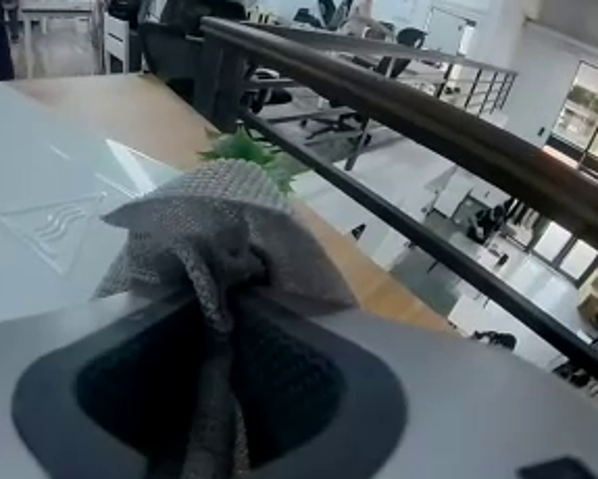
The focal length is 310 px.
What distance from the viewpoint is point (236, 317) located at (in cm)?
10.6

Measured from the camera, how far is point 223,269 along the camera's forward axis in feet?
0.344

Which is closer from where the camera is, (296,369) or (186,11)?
(296,369)

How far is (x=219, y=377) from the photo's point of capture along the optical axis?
116 mm

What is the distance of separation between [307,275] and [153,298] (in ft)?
0.162

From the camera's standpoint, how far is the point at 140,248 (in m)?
0.100

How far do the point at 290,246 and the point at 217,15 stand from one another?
1172mm

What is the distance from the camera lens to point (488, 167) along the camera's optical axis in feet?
1.841

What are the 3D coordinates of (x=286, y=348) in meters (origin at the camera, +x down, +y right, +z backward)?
(0.029, -0.003, -0.089)

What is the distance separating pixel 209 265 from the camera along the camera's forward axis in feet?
0.339

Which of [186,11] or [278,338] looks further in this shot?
[186,11]

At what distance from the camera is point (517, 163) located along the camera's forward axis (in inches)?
20.88

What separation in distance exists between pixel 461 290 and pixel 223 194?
582.1 cm

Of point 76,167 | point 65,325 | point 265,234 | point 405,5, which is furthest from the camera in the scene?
point 405,5

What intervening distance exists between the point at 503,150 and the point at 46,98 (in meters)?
1.117

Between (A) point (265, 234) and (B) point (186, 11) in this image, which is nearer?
(A) point (265, 234)

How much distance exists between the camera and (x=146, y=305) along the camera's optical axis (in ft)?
0.285

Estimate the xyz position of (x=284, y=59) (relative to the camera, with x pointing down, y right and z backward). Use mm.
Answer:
(-453, -22, -719)

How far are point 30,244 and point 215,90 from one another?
3.237ft

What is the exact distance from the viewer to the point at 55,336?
0.067 meters

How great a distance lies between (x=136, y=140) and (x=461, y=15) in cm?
521.9

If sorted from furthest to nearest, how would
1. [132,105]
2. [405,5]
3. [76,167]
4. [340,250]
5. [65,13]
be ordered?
[405,5] → [65,13] → [132,105] → [340,250] → [76,167]

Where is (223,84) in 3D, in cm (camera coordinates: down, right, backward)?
(-47.6, -22.5, -87.8)
